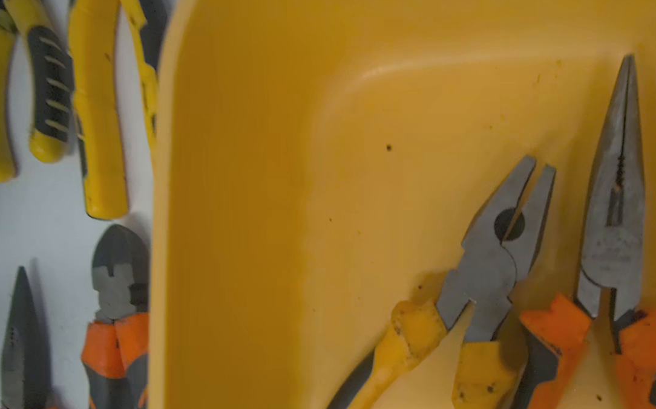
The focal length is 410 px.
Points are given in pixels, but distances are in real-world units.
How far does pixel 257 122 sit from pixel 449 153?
0.069 m

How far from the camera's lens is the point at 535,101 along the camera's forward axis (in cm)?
14.1

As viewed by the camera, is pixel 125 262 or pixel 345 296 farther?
pixel 125 262

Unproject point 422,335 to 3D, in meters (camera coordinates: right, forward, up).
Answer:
(0.032, 0.129, -0.041)

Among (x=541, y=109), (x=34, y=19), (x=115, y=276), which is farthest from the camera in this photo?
(x=34, y=19)

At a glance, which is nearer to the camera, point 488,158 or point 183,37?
point 183,37

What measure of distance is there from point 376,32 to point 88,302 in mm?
180

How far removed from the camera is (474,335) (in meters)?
0.122

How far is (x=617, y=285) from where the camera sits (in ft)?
0.351

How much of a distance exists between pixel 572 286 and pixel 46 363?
0.814 feet

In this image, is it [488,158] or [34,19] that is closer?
[488,158]

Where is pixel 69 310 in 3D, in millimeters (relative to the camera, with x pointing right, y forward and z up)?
(-126, 218, -52)

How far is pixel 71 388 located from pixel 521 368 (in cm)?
21.5

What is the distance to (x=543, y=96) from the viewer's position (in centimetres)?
14.0

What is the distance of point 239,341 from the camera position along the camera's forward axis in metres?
0.133

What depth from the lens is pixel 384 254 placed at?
156 mm

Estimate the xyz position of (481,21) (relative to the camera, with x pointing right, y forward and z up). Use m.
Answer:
(0.052, 0.140, 0.056)

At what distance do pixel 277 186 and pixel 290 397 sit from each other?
74mm

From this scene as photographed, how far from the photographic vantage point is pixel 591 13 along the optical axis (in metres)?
0.127

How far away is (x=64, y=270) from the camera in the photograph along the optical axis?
22.2 cm

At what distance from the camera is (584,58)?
0.445 feet

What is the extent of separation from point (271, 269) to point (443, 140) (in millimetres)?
78

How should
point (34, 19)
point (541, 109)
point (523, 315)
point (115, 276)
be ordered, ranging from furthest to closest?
point (34, 19) > point (115, 276) > point (541, 109) > point (523, 315)
